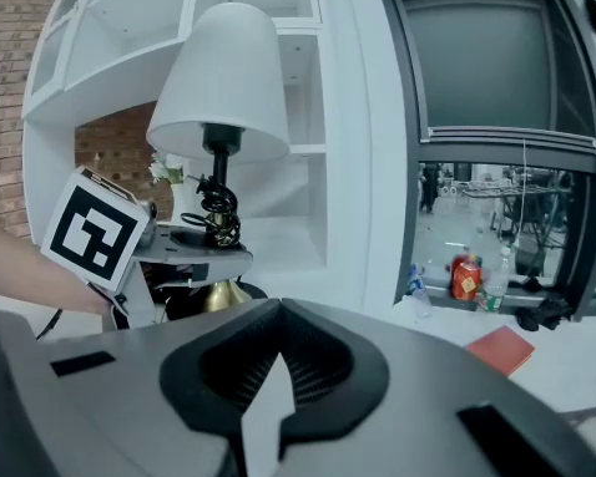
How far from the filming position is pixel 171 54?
0.235 metres

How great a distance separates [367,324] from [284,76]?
0.568 metres

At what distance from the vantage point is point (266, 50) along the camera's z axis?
5.29 inches

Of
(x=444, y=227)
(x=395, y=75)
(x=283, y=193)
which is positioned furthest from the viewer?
(x=444, y=227)

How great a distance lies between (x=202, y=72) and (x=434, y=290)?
3.505 ft

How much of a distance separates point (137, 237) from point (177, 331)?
8.8 cm

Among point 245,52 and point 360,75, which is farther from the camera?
point 360,75

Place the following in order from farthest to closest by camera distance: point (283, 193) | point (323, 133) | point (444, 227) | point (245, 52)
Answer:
1. point (444, 227)
2. point (283, 193)
3. point (323, 133)
4. point (245, 52)

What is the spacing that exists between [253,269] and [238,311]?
1.013ft

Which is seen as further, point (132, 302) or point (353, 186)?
point (353, 186)

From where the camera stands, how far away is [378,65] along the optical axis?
1.210 ft

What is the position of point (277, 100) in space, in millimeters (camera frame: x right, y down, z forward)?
(-19, -134, 152)

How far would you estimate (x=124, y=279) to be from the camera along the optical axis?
11.6cm

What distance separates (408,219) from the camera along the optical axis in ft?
2.126

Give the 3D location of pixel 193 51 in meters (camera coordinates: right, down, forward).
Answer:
(-0.098, -0.175, 0.109)

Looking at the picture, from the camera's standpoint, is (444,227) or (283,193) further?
(444,227)

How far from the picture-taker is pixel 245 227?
57.5 cm

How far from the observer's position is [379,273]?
558 mm

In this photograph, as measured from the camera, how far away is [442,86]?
1.614 ft

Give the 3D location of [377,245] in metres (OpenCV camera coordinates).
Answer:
(0.232, 0.025, 0.538)

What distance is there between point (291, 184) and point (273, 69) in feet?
1.633

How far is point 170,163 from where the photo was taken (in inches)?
13.84

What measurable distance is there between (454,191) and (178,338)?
1.028 m
